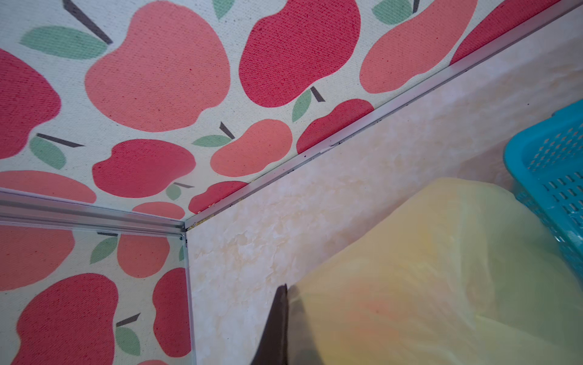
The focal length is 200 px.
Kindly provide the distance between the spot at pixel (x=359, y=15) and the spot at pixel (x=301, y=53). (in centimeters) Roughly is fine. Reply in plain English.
Taking depth into account, the spot at pixel (x=359, y=15) and the spot at pixel (x=301, y=53) are 9 cm apart.
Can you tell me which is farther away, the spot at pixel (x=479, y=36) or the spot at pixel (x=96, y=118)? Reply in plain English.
Comparing how far the spot at pixel (x=479, y=36) and the spot at pixel (x=96, y=118) are from the camera, the farther is the spot at pixel (x=479, y=36).
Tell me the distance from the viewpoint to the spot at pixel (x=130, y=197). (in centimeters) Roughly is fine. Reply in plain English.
The camera's distance to the spot at pixel (x=130, y=197) comes out to 44 cm.
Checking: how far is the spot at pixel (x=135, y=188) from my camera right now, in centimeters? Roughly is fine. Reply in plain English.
The camera sees the spot at pixel (x=135, y=188) at a depth of 42 cm.
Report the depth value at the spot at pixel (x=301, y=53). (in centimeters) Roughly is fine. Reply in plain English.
The depth of the spot at pixel (x=301, y=53) is 30 cm.
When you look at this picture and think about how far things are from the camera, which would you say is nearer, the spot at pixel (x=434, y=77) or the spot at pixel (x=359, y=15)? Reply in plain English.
Out of the spot at pixel (x=434, y=77) and the spot at pixel (x=359, y=15), closest to the camera is the spot at pixel (x=359, y=15).
